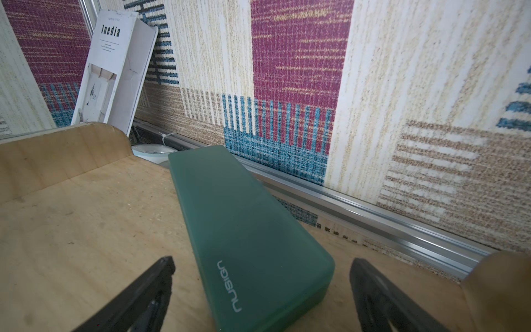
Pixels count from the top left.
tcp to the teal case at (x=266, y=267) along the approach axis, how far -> Around 0.8 cm forward.
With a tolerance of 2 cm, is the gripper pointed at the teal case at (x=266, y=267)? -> Yes
